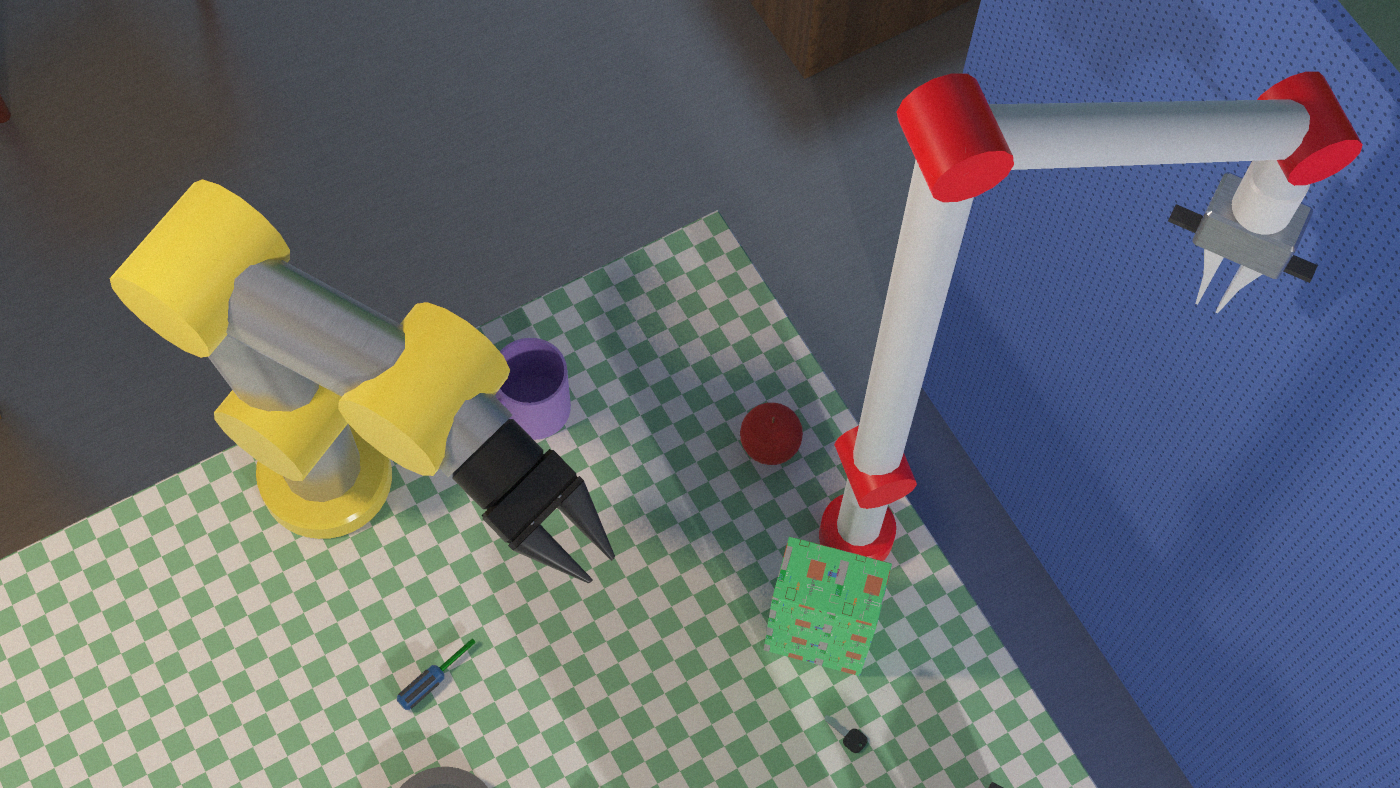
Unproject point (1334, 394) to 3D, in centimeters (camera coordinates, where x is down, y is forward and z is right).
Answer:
(0.0, 180.0, 59.8)

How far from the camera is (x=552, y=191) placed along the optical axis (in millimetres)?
2958

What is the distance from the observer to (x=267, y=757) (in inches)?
73.96

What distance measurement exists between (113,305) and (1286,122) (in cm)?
195.8

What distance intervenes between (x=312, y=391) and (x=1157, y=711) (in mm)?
1336

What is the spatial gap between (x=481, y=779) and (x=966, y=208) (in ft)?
2.757

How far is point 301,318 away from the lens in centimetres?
162.1

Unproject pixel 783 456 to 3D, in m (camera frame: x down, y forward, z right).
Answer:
(0.065, 1.982, 0.087)

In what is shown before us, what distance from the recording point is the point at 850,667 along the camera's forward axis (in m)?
1.907

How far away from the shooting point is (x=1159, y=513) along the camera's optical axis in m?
2.278

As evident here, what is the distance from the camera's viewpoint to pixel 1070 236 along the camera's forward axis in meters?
2.151

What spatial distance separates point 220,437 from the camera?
277.4 centimetres

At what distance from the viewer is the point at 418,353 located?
64.42 inches

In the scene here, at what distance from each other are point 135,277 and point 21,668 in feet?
1.763

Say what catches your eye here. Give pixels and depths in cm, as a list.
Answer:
- mug (536, 387): 204.7 cm
- box (826, 605): 178.1 cm

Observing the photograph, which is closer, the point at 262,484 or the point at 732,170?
the point at 262,484

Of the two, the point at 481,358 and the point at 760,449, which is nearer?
the point at 481,358
